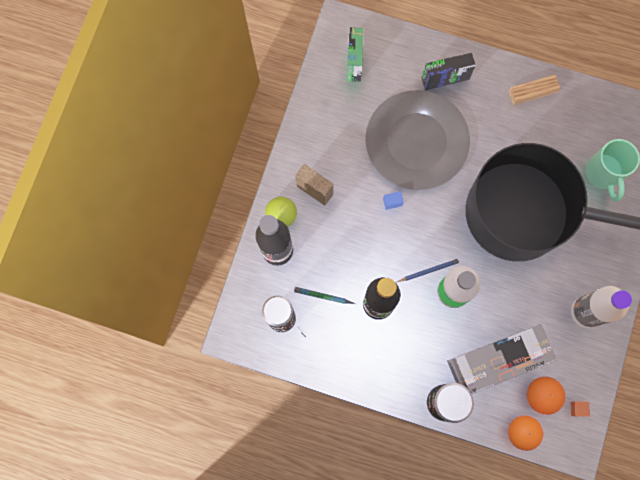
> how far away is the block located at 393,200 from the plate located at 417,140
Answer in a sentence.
The Euclidean distance from the plate located at 417,140 to the block located at 393,200 measures 14 centimeters.
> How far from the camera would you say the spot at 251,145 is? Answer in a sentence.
The spot at 251,145 sits 220 centimeters from the camera.
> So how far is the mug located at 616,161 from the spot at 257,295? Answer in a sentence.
A straight line from the mug located at 616,161 to the spot at 257,295 would be 74 centimeters long.
